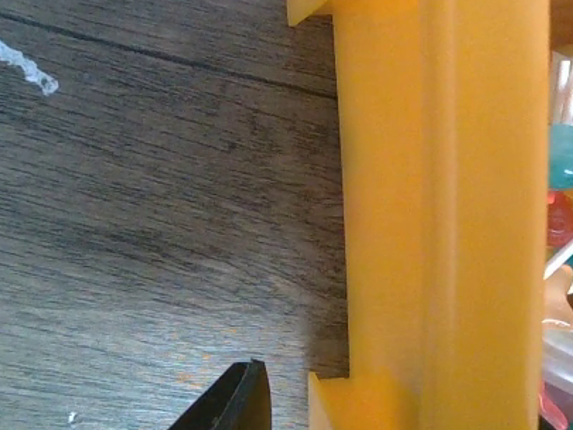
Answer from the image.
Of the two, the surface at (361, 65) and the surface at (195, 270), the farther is the surface at (195, 270).
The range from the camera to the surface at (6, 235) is 12 cm.
